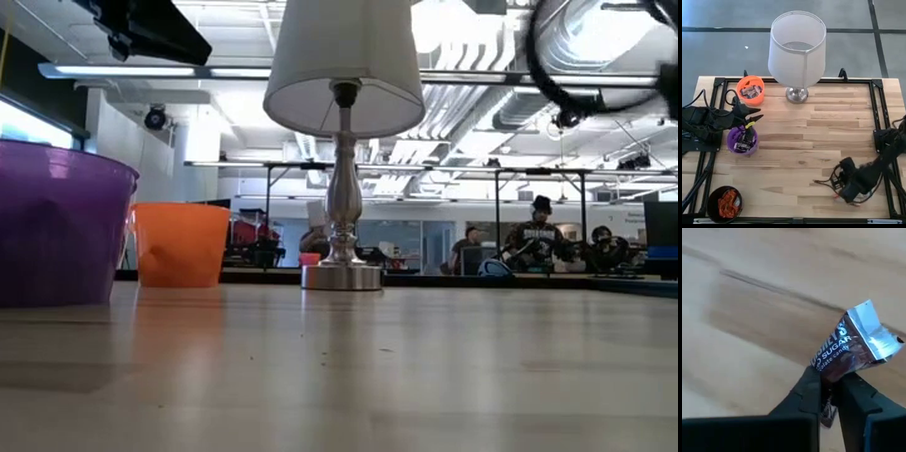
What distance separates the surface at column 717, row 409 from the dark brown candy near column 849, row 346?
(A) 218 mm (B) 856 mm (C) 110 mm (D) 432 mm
(C) 110 mm
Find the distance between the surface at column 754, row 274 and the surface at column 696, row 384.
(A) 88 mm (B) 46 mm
(A) 88 mm
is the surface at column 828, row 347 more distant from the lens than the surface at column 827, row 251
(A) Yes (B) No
(B) No
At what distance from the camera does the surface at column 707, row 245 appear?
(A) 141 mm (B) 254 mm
(A) 141 mm
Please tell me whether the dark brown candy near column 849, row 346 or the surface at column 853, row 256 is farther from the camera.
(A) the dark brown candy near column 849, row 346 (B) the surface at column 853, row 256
(B) the surface at column 853, row 256
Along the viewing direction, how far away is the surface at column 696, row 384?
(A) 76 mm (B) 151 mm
(B) 151 mm
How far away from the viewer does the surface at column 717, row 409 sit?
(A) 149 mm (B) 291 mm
(A) 149 mm
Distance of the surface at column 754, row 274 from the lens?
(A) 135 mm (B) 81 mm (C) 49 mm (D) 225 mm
(A) 135 mm
